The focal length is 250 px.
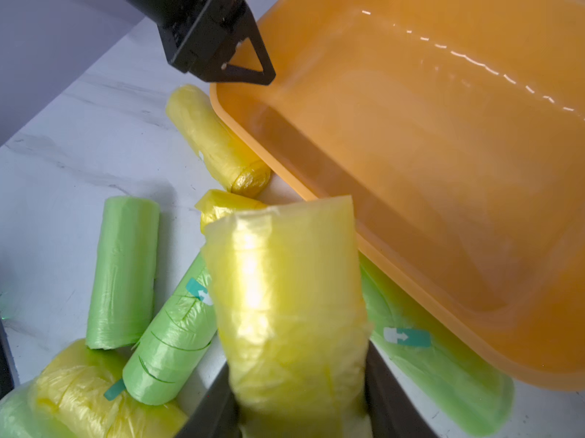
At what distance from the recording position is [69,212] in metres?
0.340

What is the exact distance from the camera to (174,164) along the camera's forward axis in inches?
12.64

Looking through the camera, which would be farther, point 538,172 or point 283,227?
point 538,172

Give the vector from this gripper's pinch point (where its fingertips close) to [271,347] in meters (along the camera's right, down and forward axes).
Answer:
(-0.010, -0.017, -0.029)

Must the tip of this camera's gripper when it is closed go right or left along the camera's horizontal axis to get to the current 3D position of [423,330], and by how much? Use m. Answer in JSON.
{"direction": "right", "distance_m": 0.085}

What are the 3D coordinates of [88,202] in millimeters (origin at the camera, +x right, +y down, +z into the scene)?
(-268, -21, 337)

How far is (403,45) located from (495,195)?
19.3cm

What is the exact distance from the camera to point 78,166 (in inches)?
14.18

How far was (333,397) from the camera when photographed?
6.7 cm

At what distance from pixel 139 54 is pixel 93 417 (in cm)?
44.9

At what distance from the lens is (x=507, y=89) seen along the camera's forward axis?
0.238 metres

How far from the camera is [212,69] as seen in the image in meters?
0.224

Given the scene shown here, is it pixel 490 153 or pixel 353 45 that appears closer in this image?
pixel 490 153

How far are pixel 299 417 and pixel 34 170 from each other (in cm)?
50.8

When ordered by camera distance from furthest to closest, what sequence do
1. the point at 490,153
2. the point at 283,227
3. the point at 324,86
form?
the point at 324,86
the point at 490,153
the point at 283,227

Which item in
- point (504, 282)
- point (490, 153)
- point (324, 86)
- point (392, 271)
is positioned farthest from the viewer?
point (324, 86)

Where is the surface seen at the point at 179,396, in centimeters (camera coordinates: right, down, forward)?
(-10.5, 15.6, 23.9)

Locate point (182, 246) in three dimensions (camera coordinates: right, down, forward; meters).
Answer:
(-0.123, 0.029, 0.284)

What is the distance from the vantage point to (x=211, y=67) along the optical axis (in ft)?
0.727

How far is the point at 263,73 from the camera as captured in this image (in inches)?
10.16

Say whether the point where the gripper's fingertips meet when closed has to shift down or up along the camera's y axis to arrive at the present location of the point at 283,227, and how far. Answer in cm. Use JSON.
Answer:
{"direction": "up", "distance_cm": 4.7}

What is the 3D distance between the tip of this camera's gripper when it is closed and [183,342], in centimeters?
15.1

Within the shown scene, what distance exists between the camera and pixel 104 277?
0.240m

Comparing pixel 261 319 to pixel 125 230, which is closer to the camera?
pixel 261 319

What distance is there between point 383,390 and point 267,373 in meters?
0.033

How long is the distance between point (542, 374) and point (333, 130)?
243mm

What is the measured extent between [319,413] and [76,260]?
1.203 feet
